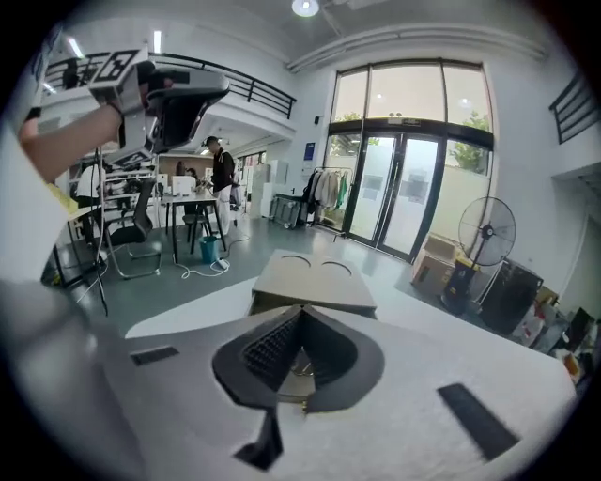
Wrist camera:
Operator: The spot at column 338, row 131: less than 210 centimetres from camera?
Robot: No.
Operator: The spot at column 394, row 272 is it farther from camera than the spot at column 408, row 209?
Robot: No.
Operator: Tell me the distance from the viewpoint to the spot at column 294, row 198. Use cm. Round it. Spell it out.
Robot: Three hundred forty-two centimetres.
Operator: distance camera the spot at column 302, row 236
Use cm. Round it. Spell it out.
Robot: Three hundred seven centimetres.
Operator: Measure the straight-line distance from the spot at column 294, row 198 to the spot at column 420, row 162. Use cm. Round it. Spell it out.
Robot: Two hundred eighty-one centimetres.
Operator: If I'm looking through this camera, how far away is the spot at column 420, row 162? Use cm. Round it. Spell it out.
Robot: One hundred ninety-nine centimetres.
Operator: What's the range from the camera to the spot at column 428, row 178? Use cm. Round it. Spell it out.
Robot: One hundred ninety-five centimetres.
